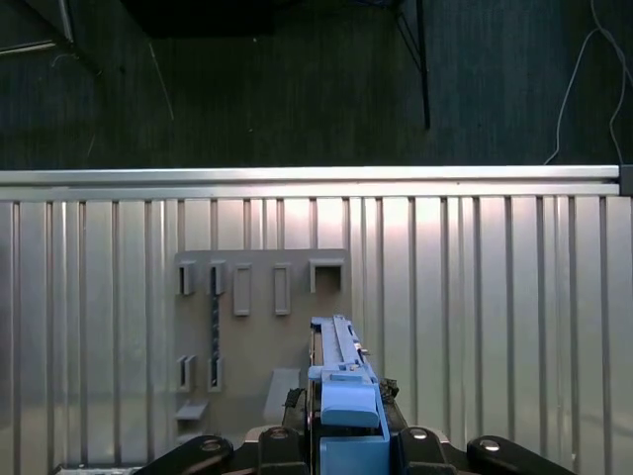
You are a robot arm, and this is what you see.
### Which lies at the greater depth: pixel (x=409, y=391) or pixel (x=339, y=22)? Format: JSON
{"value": "pixel (x=339, y=22)"}

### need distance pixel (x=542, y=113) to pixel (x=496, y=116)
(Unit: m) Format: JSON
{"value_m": 0.16}

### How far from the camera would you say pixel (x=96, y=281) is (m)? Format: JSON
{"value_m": 0.46}

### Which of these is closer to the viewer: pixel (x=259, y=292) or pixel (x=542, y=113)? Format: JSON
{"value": "pixel (x=259, y=292)"}

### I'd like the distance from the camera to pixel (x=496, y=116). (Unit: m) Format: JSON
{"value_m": 1.31}

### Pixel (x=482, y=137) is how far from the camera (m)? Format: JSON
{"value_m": 1.30}

